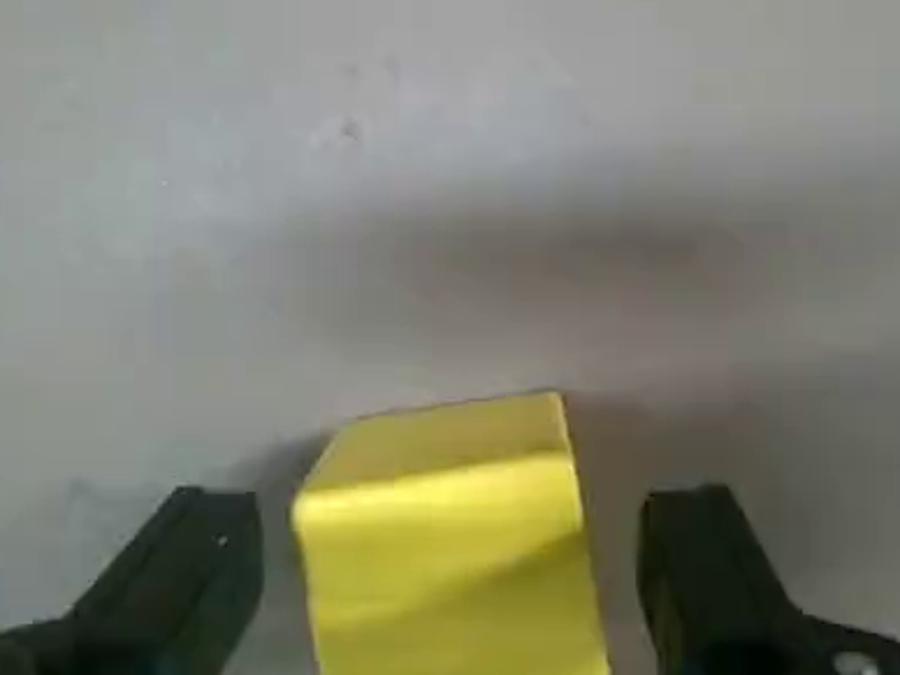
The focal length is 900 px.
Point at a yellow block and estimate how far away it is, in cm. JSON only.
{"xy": [455, 632], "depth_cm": 15.2}
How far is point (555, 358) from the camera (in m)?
0.196
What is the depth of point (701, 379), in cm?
19.6
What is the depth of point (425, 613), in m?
0.152
